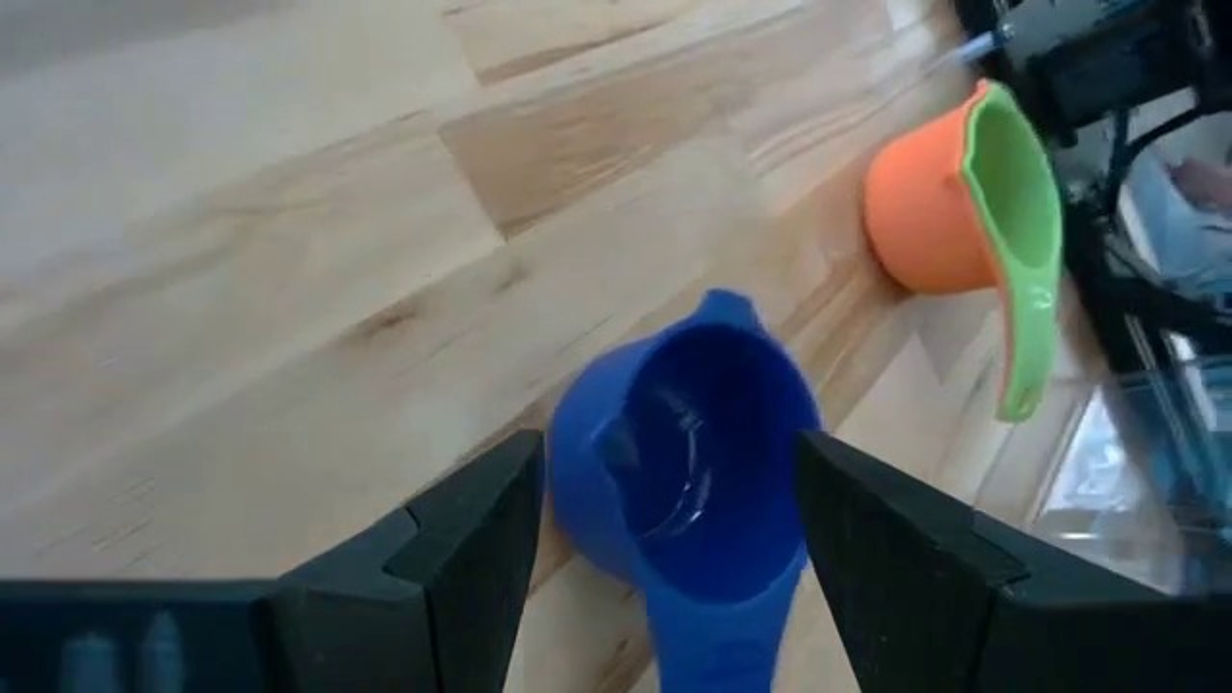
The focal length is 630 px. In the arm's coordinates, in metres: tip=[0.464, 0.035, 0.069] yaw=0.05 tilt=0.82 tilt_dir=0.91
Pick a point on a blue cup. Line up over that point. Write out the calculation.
Blue cup: pixel (682, 414)
Where the gripper would land: (492, 477)
Error right in the picture ~ 0.060 m
Error up in the picture ~ 0.021 m
Picture right, in the arm's axes = (cos(yaw), sin(yaw)) = (cos(0.05), sin(0.05)) = (0.999, 0.050)
Picture up, in the arm's axes = (-sin(yaw), cos(yaw)) = (-0.050, 0.999)
Move = error right * picture right + error up * picture up = 0.060 * (0.999, 0.050) + 0.021 * (-0.050, 0.999) = (0.059, 0.024) m
Target = tip + move = (0.464, 0.035) + (0.059, 0.024) = (0.523, 0.059) m
Length of the move = sqrt(0.059**2 + 0.024**2) = 0.064 m
Lined up already (within 0.02 m)? 0.064 >= 0.02, so no
